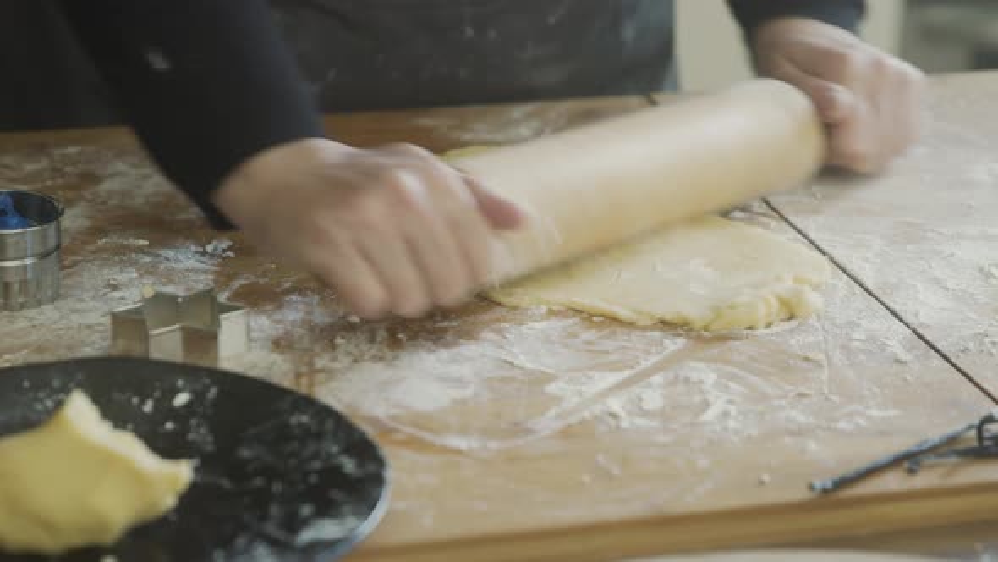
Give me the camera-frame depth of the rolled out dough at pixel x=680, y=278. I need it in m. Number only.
1.30
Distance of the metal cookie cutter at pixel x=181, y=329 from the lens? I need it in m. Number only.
1.19
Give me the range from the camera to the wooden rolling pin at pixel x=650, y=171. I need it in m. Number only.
1.34
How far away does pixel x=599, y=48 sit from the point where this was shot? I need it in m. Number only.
1.71
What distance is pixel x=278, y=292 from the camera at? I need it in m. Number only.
1.27
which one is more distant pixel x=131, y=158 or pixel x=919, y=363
pixel x=131, y=158
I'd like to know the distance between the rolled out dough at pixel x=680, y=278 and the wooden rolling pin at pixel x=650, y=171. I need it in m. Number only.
0.09
